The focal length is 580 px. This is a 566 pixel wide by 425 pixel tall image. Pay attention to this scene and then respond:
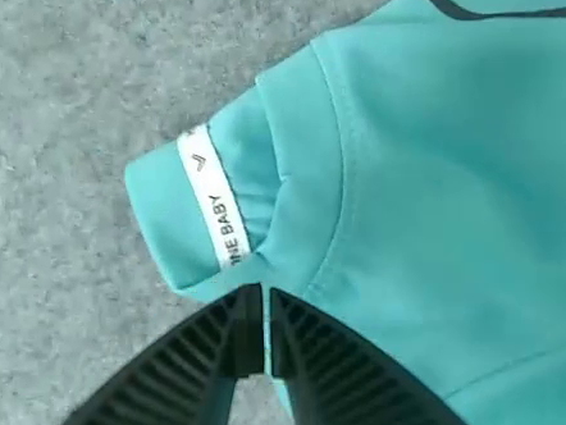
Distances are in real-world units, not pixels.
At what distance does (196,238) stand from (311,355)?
70 mm

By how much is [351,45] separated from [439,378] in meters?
0.097

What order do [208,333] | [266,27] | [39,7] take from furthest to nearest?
1. [39,7]
2. [266,27]
3. [208,333]

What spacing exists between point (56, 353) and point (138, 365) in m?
0.131

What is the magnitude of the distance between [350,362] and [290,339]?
0.014m

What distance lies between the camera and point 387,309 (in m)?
0.162

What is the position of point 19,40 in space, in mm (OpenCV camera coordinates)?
(-105, -69, 233)

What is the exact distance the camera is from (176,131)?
0.210 metres

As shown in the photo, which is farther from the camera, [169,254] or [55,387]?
[55,387]

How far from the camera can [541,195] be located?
15.5cm

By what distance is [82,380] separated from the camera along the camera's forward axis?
0.702ft

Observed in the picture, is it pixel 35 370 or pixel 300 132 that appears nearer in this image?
pixel 300 132

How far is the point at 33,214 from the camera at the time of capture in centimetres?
22.4

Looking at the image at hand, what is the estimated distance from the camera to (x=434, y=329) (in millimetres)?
161

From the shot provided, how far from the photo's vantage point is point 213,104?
0.206 meters

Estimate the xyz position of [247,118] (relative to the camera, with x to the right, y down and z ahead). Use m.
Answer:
(-0.010, -0.027, 0.166)

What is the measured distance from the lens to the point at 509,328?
157 millimetres

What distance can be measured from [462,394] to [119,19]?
0.581 ft

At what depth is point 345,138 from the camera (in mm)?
165

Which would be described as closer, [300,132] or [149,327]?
[300,132]

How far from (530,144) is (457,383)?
0.069 metres

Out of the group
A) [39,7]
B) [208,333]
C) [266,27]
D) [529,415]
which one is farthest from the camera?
[39,7]

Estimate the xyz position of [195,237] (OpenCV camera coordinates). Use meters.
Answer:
(-0.026, 0.007, 0.169)
